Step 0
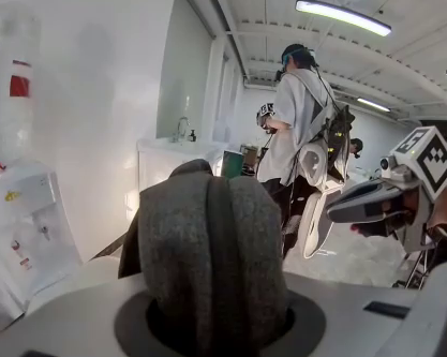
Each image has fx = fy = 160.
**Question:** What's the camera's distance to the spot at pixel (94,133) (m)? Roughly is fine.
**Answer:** 0.71 m

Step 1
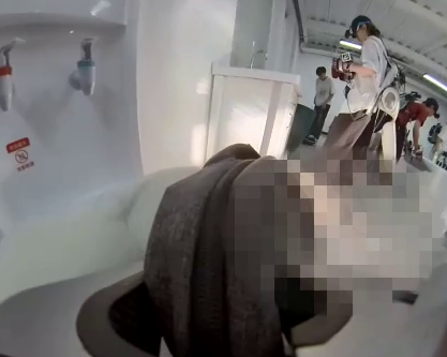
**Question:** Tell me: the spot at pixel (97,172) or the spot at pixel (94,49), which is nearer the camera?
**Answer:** the spot at pixel (94,49)

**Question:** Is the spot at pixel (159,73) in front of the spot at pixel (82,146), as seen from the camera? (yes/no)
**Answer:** no

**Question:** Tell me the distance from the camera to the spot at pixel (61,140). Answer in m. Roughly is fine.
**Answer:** 0.16 m

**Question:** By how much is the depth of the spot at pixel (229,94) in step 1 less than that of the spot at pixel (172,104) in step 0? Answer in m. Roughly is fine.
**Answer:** 0.72 m

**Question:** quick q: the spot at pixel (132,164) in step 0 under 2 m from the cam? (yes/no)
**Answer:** yes

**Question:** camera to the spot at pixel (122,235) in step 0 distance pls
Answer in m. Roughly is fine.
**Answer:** 1.10 m

